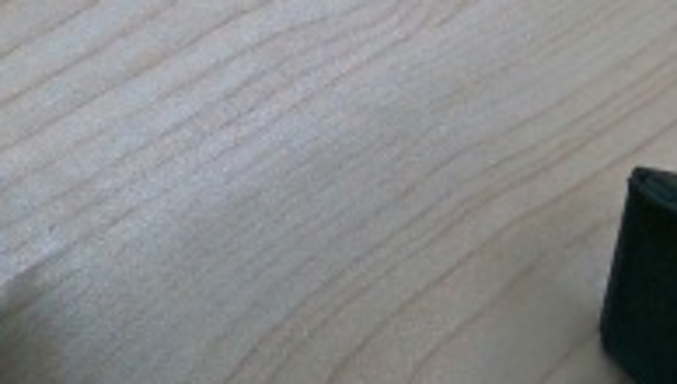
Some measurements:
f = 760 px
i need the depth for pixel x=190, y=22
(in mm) Roughly 120 mm from the viewpoint.
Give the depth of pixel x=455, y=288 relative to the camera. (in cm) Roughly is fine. It's 11 cm away.
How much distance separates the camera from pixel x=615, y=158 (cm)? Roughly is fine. 12 cm or so.
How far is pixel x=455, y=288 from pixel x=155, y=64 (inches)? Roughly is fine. About 2 in apart.
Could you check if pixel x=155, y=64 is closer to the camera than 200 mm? Yes
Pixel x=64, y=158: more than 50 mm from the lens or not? Yes
